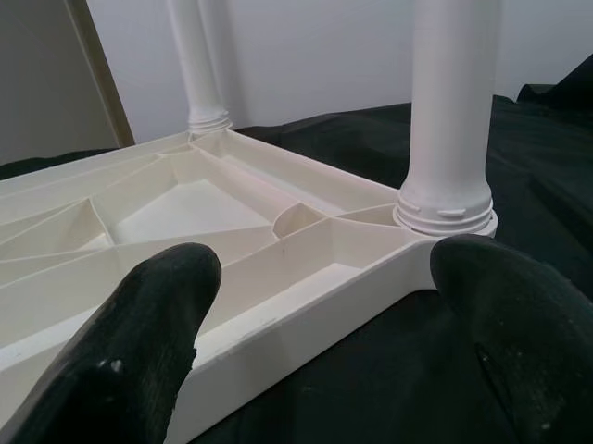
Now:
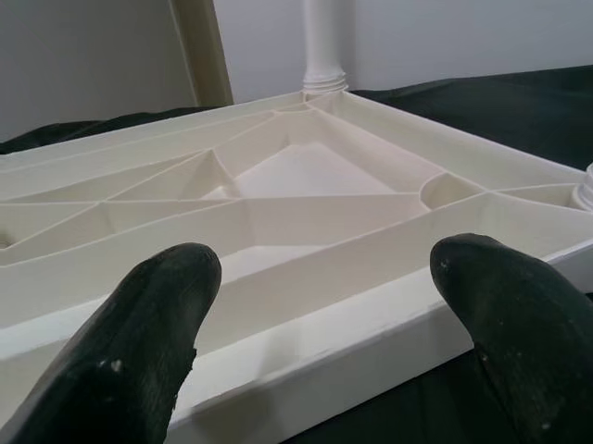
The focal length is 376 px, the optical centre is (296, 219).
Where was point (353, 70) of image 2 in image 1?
[243, 107]
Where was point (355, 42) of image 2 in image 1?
[241, 82]
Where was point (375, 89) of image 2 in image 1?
[266, 125]
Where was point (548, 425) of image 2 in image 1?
on the gripper
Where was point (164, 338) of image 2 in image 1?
on the gripper
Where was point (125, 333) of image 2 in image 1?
on the gripper
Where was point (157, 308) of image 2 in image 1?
on the gripper
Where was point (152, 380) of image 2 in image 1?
on the gripper
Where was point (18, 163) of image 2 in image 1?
out of view
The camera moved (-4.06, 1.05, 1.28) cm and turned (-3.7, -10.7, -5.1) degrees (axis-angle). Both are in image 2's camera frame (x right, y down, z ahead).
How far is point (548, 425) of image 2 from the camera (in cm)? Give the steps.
Same point in image 1: it moves with the camera, so can't triangulate
Depth ≈ 6.2 cm
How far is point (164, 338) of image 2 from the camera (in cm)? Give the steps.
Same point in image 1: it moves with the camera, so can't triangulate
Depth ≈ 6.9 cm
